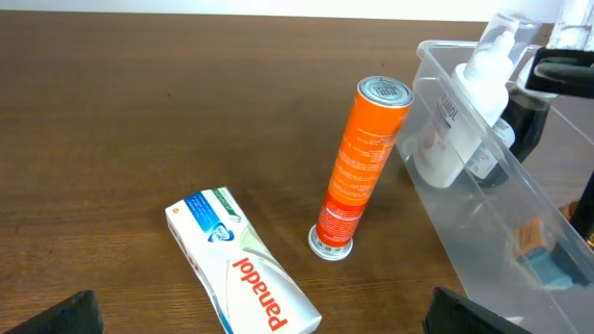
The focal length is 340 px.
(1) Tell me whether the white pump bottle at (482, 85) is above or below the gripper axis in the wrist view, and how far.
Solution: Estimate: 1.2 in up.
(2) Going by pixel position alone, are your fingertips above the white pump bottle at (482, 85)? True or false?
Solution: False.
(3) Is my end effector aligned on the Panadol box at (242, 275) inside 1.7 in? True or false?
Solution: False.
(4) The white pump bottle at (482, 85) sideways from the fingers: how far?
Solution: It comes to 6.3 in to the right.
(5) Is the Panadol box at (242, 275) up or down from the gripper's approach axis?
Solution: It's down.
